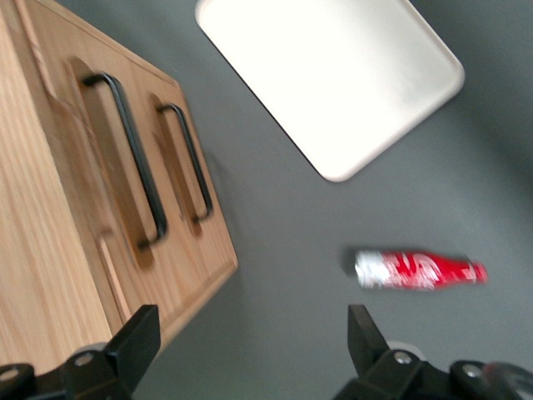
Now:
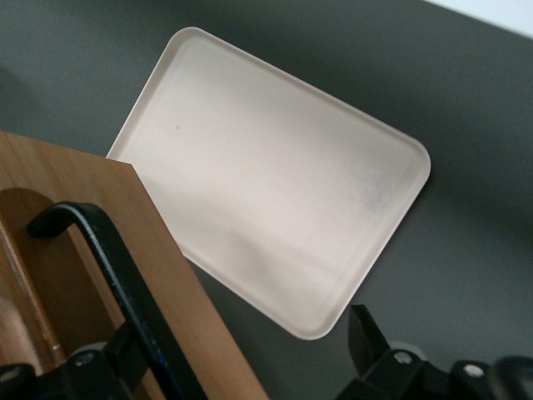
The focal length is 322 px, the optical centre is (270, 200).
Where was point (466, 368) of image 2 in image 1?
on the gripper
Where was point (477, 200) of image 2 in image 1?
[481, 118]
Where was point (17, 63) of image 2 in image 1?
out of view
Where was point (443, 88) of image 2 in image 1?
[495, 27]
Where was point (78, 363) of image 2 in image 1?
on the gripper
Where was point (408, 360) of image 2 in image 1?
on the gripper
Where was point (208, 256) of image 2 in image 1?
[271, 101]
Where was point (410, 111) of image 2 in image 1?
[463, 37]
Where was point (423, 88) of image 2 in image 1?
[480, 22]
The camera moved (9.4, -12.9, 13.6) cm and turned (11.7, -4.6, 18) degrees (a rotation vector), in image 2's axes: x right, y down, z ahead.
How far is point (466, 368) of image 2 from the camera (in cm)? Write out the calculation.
Same point in image 1: it moves with the camera, so can't triangulate
Depth ≈ 8.9 cm
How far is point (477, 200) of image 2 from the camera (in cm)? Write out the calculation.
Same point in image 1: (481, 118)
Lens distortion: small
With the camera's turn undone = (481, 118) rotated by (-11.7, 4.6, -18) degrees = (481, 117)
Parallax in y = 117 − 200 = -83 px
Pixels from centre = 117 − 200 = -83 px
Depth = (focal length × move down − pixels from centre × move ahead) / parallax = (322 × (-12.9) − (-83) × 13.6) / (-83) = (-4153.8 − (-1128.8)) / (-83) = -3025 / (-83) = 36.4 cm
